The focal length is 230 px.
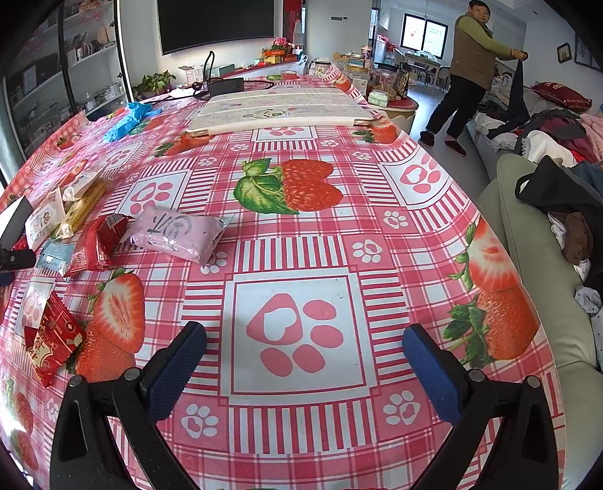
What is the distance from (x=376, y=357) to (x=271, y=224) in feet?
0.347

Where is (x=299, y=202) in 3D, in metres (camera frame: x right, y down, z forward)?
(-0.002, -0.031, 0.171)

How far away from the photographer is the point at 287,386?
94mm

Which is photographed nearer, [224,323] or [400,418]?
[400,418]

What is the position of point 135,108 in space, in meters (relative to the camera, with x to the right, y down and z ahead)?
(-0.339, -0.286, 0.332)

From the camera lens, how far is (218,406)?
0.281 ft

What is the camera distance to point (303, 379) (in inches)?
3.80

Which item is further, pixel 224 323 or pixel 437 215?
pixel 437 215

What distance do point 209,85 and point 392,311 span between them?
49.7 centimetres

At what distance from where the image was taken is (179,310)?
0.385ft

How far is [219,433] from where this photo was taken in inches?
3.02

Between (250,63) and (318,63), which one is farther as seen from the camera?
(250,63)

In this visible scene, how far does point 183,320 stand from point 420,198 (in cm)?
19.2

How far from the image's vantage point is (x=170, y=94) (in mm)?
431

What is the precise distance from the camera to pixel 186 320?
0.114 metres

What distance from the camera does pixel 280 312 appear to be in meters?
0.118

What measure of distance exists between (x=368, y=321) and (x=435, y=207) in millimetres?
109

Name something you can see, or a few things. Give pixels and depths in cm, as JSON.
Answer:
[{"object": "pale pink packet", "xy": [179, 233], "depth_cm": 13.3}]
